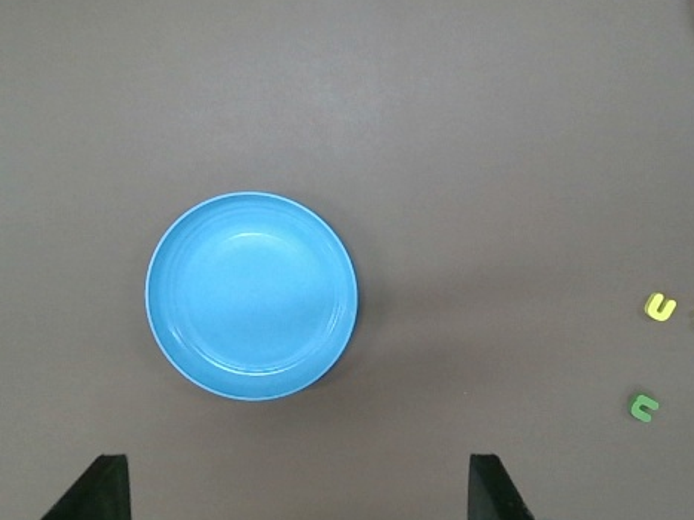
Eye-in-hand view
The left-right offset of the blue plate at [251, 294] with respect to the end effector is 73 mm left.
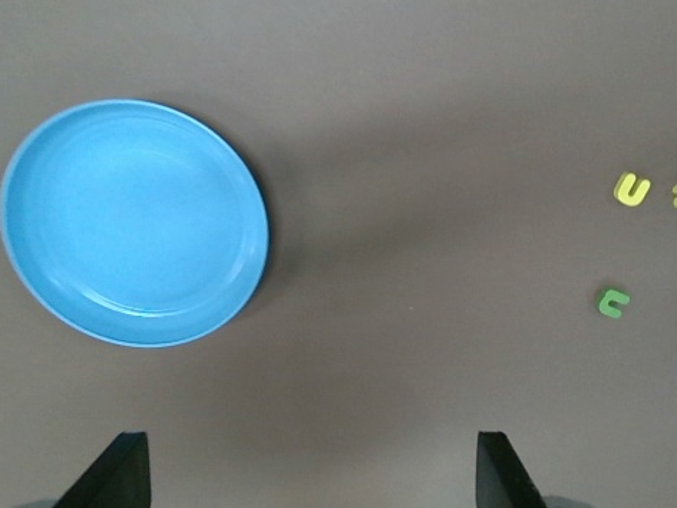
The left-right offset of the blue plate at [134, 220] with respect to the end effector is 160 mm left.
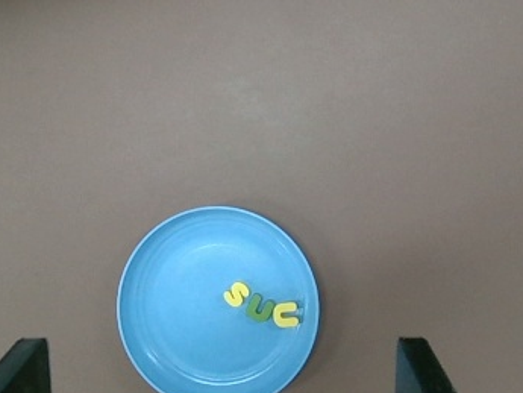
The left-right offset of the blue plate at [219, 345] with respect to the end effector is 34 mm left.
